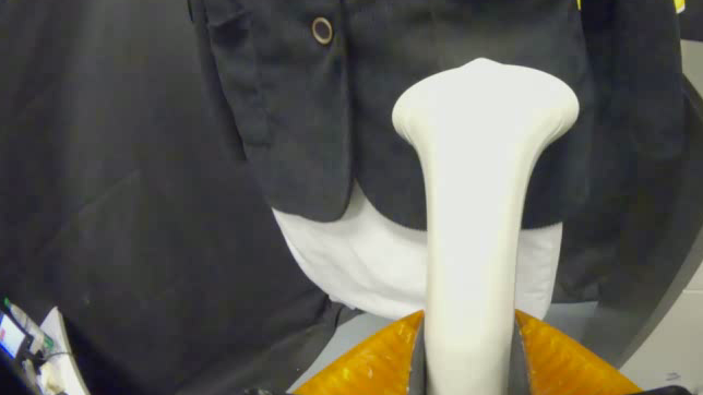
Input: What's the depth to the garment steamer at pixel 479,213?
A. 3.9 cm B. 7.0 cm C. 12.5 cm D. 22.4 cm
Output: C
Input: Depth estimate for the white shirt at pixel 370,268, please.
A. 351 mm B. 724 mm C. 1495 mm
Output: A
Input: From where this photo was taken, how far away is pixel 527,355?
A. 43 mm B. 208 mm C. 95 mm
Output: C
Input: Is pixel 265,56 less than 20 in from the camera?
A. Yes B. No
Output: A
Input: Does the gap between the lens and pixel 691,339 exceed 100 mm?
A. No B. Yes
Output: B
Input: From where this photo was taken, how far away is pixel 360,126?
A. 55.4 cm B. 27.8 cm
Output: B
